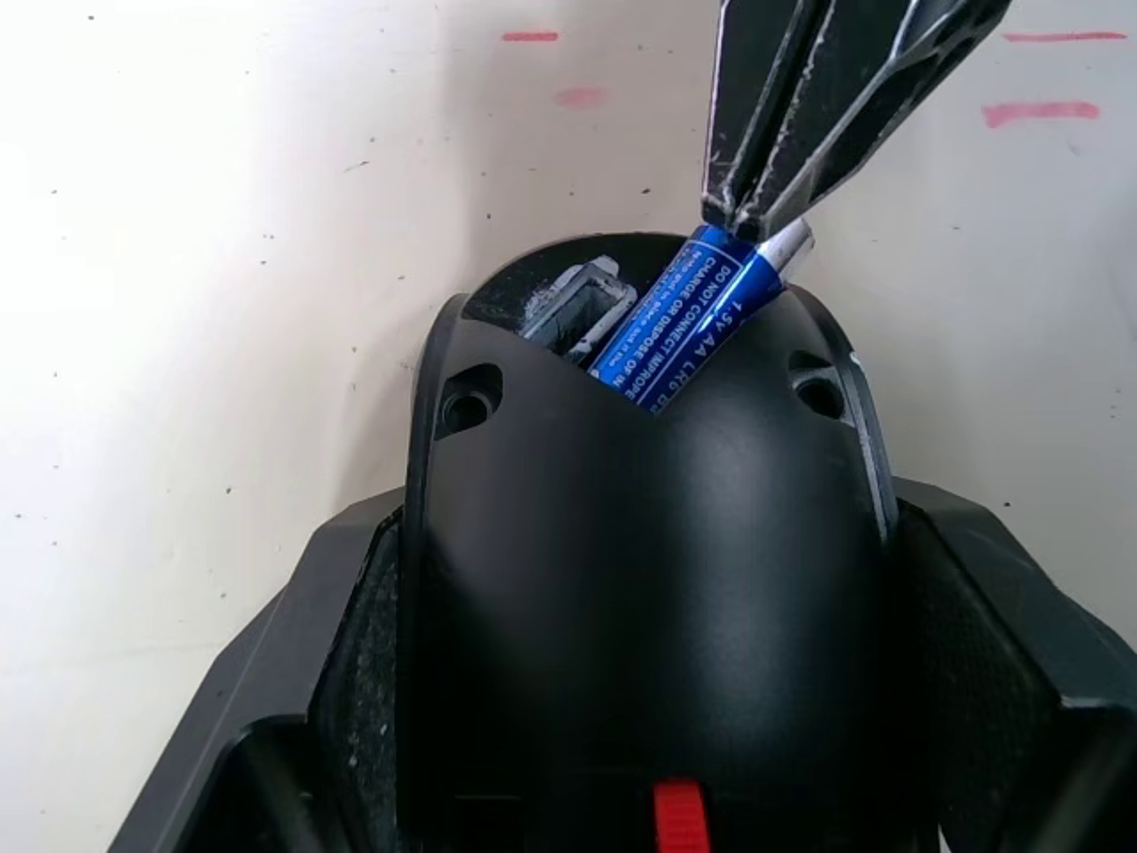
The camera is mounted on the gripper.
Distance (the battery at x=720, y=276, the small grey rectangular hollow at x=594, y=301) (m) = 0.016
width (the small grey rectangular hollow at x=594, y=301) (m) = 0.012
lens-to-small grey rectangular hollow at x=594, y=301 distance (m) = 0.088
